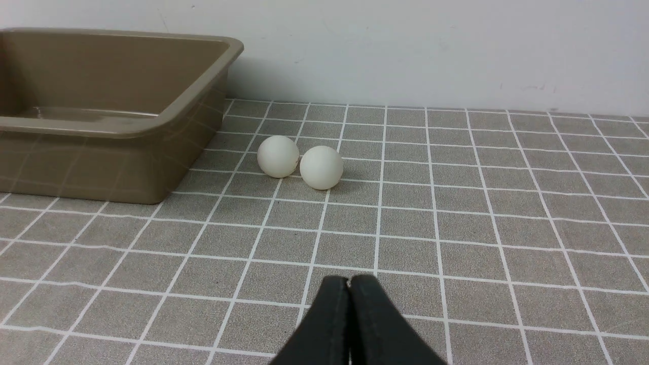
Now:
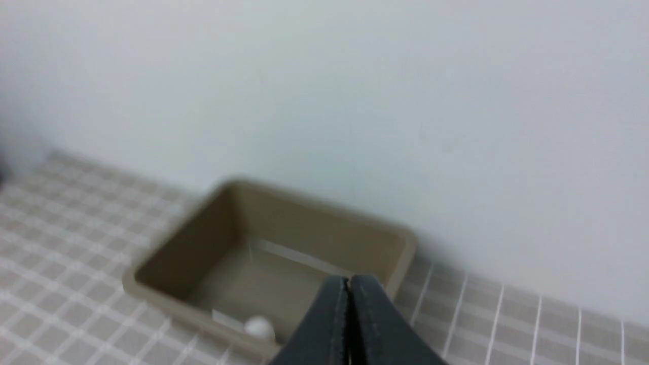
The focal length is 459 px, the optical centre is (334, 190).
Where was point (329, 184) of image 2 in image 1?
[128, 12]
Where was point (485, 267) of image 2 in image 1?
[325, 88]
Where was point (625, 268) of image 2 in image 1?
[455, 41]
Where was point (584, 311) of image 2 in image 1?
[428, 111]
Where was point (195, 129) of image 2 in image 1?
out of view
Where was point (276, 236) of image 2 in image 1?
[72, 97]
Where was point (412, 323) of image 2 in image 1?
[252, 145]
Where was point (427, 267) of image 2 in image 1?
[265, 105]
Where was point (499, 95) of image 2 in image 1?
out of view
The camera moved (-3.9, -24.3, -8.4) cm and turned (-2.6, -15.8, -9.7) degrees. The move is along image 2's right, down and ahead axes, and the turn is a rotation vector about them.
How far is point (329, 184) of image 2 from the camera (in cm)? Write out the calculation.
Match in image 1: (128, 12)
Lens distortion: small
Corrected for the turn = (128, 12) rotated by (2.6, 15.8, 9.7) degrees = (295, -19)
Parallax in y = -19 - 184 = -203 px
Pixels from centre = -19 - 190 = -209 px
Depth = (focal length * move down - pixels from centre * move ahead) / parallax = (459 * (-24.3) - (-209) * (-8.4)) / (-203) = (-11153.7 - 1755.6) / (-203) = -12909.3 / (-203) = 63.6 cm
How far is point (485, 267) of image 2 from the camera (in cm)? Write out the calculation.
Match in image 1: (325, 88)
Lens distortion: small
Corrected for the turn = (325, 88) rotated by (2.6, 15.8, 9.7) degrees = (475, 72)
Parallax in y = 72 - 267 = -195 px
Pixels from centre = 72 - 190 = -118 px
Depth = (focal length * move down - pixels from centre * move ahead) / parallax = (459 * (-24.3) - (-118) * (-8.4)) / (-195) = (-11153.7 - 991.2) / (-195) = -12144.9 / (-195) = 62.3 cm
